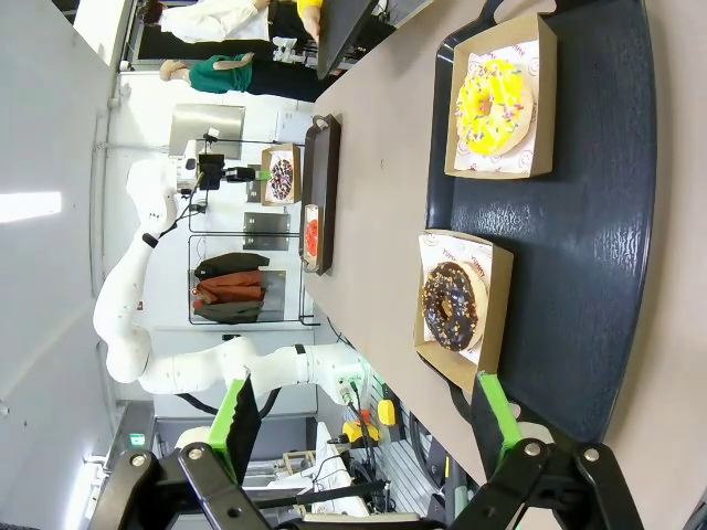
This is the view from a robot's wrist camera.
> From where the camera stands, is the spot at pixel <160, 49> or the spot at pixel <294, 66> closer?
The spot at pixel <294, 66>
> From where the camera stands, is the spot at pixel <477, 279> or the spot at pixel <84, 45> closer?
The spot at pixel <477, 279>
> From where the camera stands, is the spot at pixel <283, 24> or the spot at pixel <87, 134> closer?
The spot at pixel <283, 24>
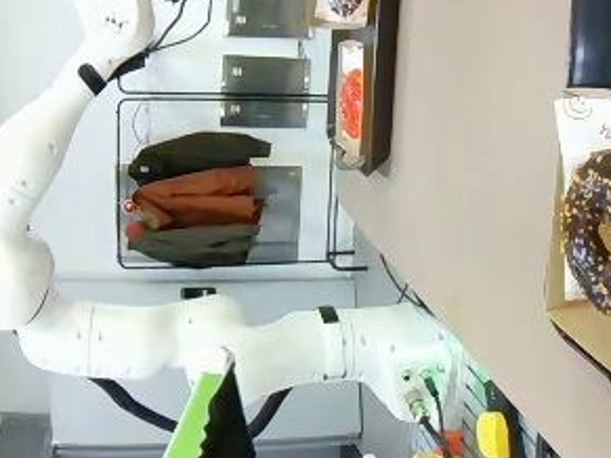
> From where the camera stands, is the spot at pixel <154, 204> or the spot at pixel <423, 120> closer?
The spot at pixel <423, 120>
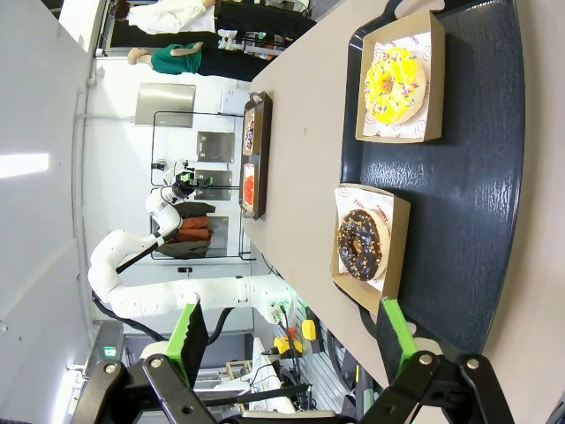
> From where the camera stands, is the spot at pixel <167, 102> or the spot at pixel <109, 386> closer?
The spot at pixel <109, 386>
